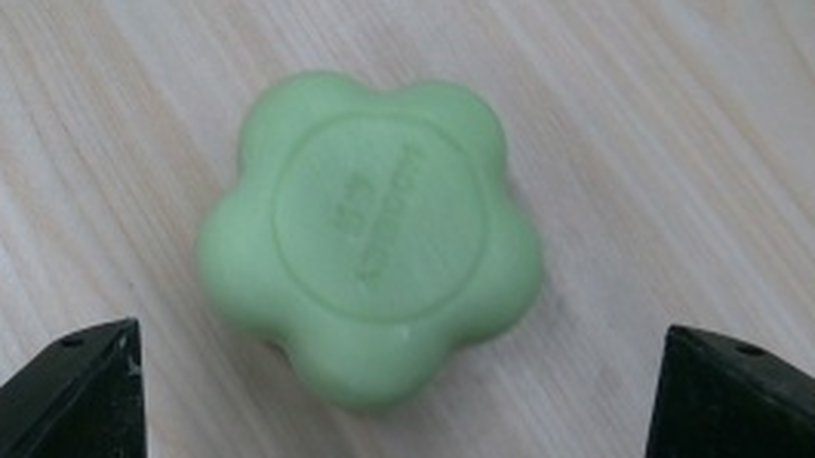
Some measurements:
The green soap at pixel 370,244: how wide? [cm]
6.3

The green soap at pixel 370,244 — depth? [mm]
118

